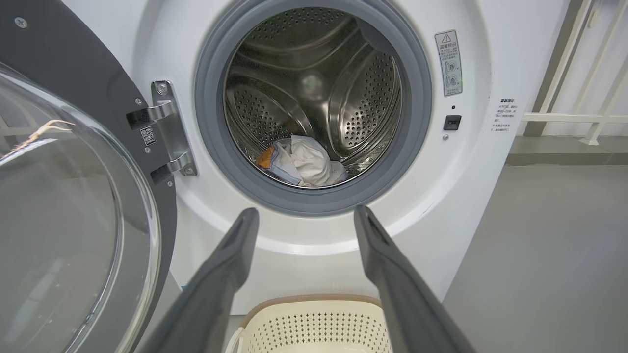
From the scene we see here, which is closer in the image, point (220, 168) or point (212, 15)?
point (212, 15)

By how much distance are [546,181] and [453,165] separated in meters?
1.006

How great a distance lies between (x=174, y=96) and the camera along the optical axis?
12.03 inches

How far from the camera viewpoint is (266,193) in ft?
1.302

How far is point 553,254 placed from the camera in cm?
67.2

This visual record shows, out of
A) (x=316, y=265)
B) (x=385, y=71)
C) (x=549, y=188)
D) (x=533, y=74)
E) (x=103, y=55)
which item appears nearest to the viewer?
(x=103, y=55)

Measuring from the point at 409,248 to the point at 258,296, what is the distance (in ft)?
1.030

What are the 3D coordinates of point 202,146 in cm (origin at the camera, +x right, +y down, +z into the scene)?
(-15.9, -3.8, 34.8)

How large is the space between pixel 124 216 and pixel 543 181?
139.5 cm

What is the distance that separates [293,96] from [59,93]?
0.506m

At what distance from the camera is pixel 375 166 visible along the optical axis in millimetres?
404

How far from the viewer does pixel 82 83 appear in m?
0.199

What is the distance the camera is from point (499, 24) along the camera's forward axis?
0.856 feet

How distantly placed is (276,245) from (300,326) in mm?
178

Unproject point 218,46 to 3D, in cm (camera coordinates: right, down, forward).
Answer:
(-11.0, -14.9, 28.0)

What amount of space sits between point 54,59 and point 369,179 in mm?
380

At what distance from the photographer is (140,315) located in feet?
0.664

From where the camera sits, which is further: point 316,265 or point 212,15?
point 316,265

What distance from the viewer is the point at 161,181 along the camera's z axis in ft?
0.995

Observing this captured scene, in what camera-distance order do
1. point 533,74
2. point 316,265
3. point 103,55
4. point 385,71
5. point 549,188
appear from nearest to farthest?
point 103,55 → point 533,74 → point 316,265 → point 385,71 → point 549,188

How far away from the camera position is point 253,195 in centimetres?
39.3

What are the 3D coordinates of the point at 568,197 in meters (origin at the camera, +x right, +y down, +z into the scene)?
(0.993, 0.093, 0.895)

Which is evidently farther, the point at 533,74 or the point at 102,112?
the point at 533,74
